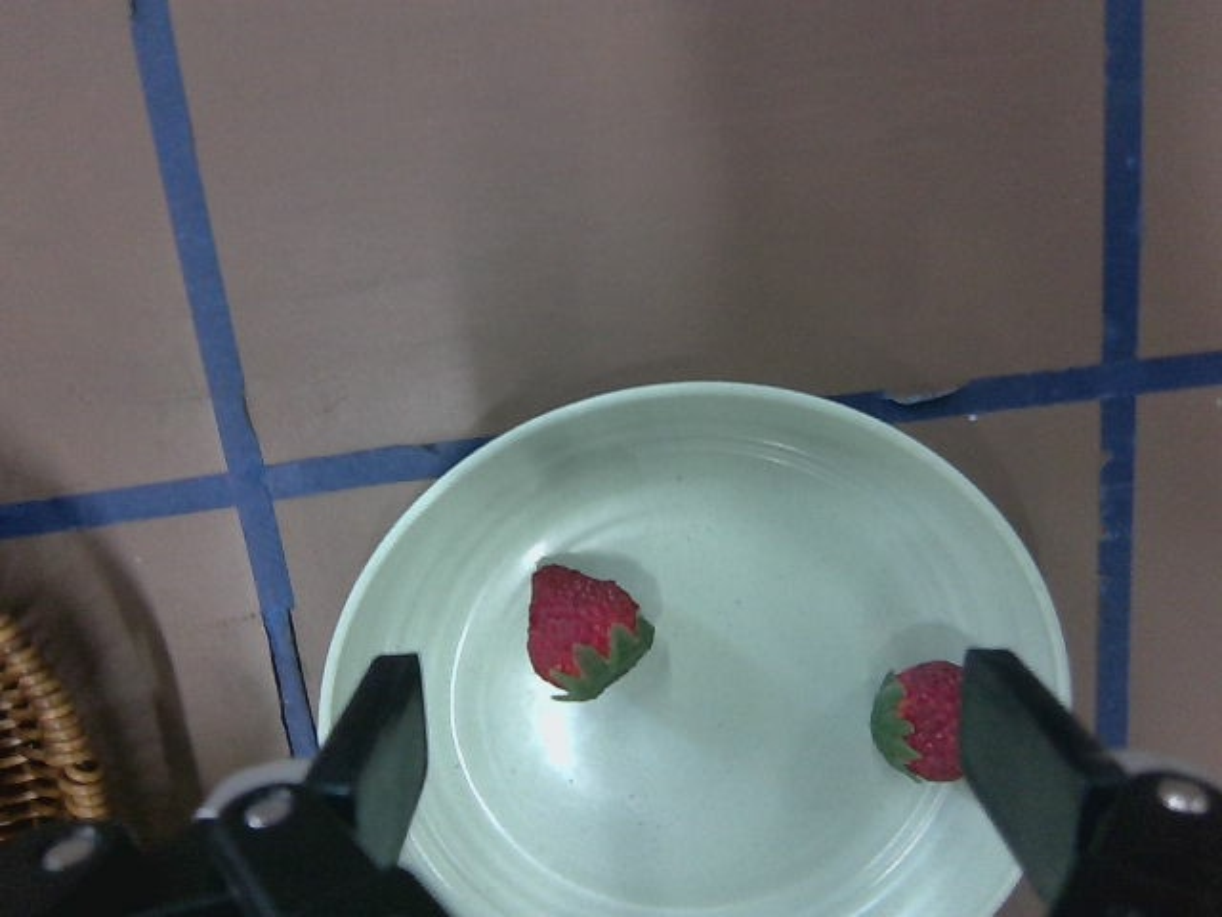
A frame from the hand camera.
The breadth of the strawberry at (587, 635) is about 2.9 cm.
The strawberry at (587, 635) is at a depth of 22.0 cm.
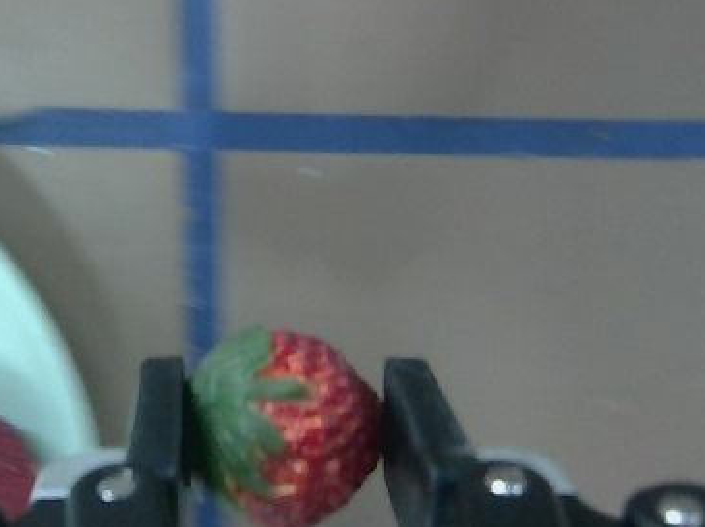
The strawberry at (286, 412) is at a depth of 13.9 cm.
